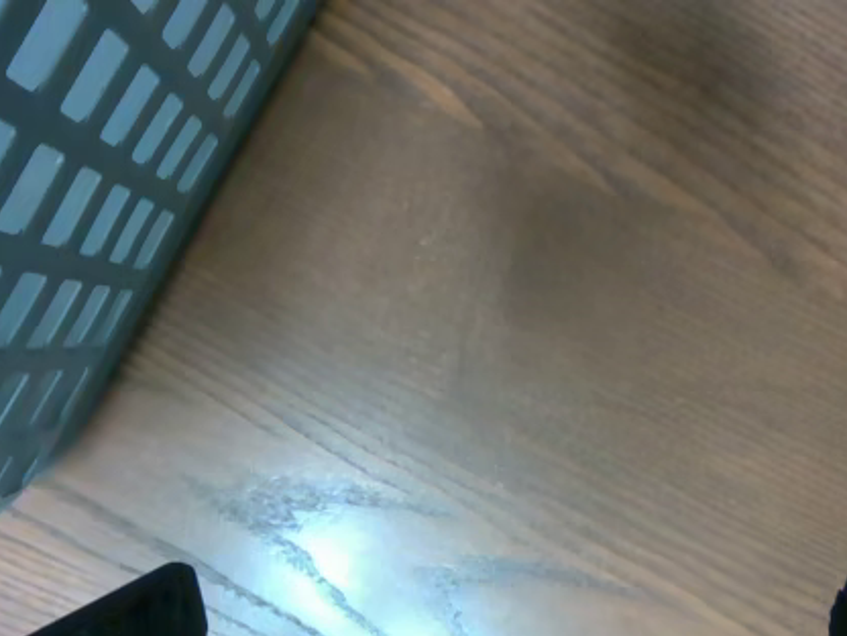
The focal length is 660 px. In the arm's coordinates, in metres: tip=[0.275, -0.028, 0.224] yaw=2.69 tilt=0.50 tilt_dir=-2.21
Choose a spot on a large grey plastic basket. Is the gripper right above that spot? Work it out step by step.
Large grey plastic basket: pixel (55, 111)
Going straight down, the gripper lands at: (465, 451)
Error right in the picture ≈ -0.115 m
Error up in the picture ≈ 0.105 m
Picture right, in the arm's axes = (cos(yaw), sin(yaw)) = (cos(2.69), sin(2.69)) = (-0.900, 0.436)
Picture up, in the arm's axes = (-sin(yaw), cos(yaw)) = (-0.436, -0.900)
Move = error right × picture right + error up × picture up = -0.115 × (-0.900, 0.436) + 0.105 × (-0.436, -0.900) = (0.058, -0.145) m
Target = tip + move = (0.275, -0.028) + (0.058, -0.145) = (0.333, -0.173) m
Distance to move = √(0.058² + (-0.145)²) = 0.156 m
Lined up (within 0.02 m)? 0.156 ≥ 0.02, so no
